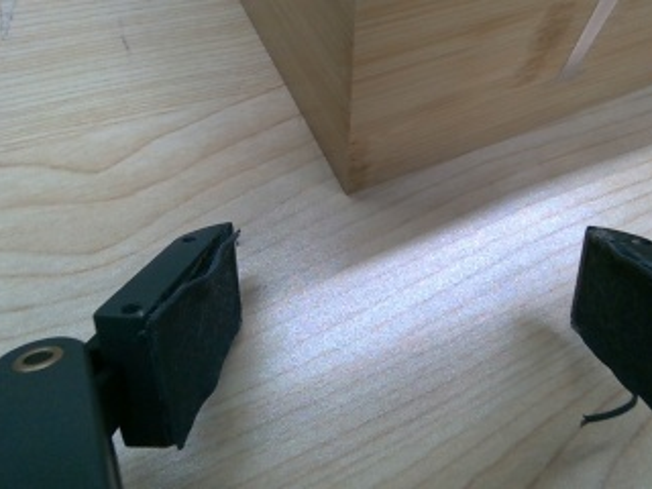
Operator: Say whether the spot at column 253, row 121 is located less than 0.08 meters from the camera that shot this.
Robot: no
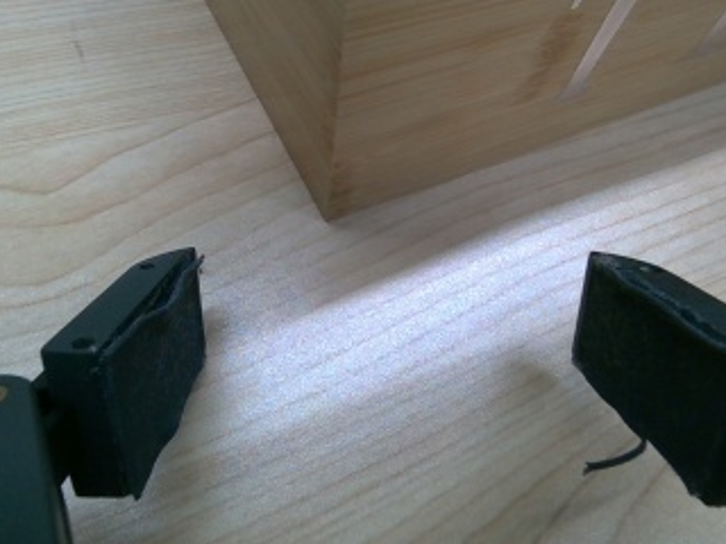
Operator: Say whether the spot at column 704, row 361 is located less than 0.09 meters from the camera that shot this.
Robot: yes
